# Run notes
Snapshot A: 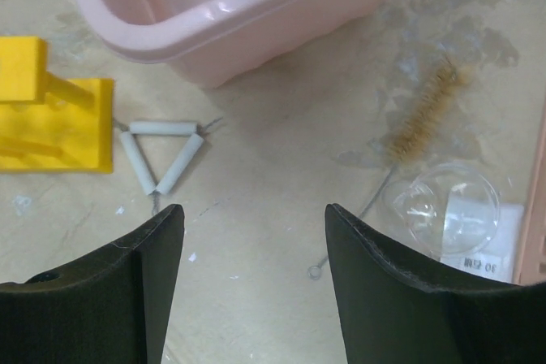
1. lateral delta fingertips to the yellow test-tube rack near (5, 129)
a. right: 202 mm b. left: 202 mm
b. left: 202 mm
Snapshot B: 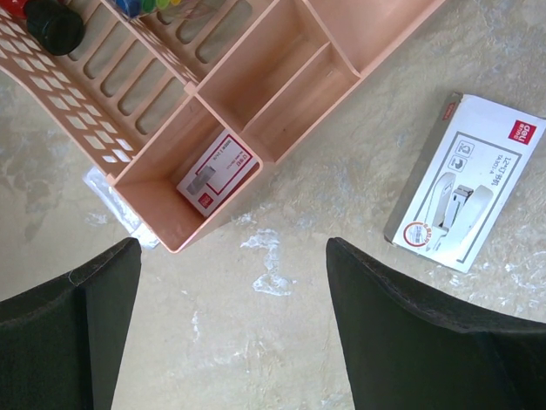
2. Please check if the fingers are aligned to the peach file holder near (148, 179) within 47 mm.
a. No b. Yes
a. No
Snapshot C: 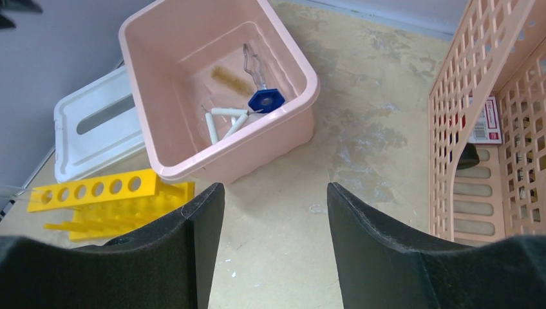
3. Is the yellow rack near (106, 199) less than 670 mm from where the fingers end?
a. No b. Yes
b. Yes
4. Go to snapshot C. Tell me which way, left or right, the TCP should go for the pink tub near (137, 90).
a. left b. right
a. left
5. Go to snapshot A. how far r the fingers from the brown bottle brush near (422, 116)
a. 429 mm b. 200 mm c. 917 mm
b. 200 mm
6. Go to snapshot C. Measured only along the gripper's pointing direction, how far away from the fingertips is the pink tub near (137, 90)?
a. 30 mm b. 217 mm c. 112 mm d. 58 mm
b. 217 mm
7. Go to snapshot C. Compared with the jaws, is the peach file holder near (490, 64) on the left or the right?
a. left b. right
b. right
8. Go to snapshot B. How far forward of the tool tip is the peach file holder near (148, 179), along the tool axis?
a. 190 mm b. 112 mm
b. 112 mm
